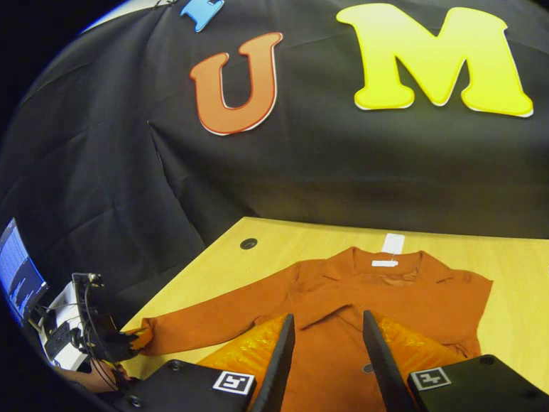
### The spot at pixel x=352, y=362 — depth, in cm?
approximately 24.4 centimetres

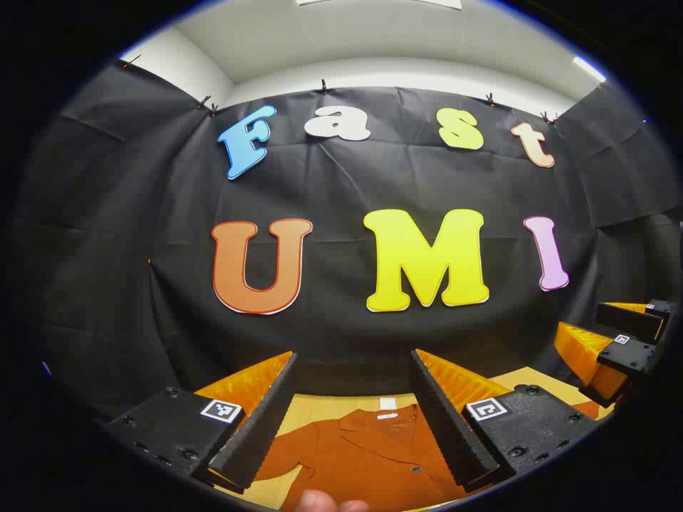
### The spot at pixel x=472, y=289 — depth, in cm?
approximately 54.3 centimetres

